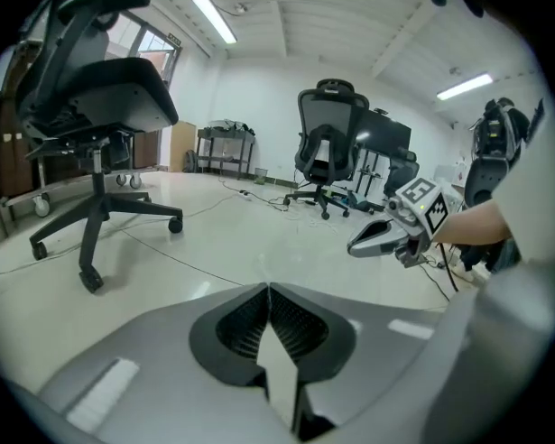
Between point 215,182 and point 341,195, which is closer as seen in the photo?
point 215,182

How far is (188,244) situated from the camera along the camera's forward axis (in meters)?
0.450

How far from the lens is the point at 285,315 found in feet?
0.267

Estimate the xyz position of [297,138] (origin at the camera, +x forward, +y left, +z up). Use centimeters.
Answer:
(228.1, -38.1, 154.9)

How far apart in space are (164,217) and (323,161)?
111.3 centimetres

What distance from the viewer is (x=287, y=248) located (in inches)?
22.93

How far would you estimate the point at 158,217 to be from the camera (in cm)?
56.1

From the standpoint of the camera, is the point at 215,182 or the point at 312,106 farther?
the point at 215,182

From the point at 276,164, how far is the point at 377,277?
2.487 meters

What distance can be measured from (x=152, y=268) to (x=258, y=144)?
8.755 ft

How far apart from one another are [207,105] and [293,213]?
3.083m

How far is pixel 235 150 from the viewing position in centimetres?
230.2

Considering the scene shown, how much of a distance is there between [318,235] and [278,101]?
8.734 feet

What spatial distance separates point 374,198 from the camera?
230.5 cm

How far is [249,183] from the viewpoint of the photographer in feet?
6.892

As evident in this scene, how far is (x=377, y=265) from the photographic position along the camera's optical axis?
57.3 centimetres

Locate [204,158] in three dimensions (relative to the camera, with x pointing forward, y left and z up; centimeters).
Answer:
(223.0, 137.4, 120.6)

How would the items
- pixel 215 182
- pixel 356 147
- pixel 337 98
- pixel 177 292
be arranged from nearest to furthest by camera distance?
1. pixel 177 292
2. pixel 337 98
3. pixel 356 147
4. pixel 215 182

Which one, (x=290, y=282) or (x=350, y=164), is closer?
(x=290, y=282)

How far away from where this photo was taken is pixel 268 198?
4.524 ft

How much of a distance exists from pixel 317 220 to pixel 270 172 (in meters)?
1.899

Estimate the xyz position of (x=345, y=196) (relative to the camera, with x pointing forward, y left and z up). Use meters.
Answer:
(2.452, -1.300, 0.488)

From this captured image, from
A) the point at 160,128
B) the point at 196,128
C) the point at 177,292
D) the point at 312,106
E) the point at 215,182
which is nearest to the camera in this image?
the point at 177,292
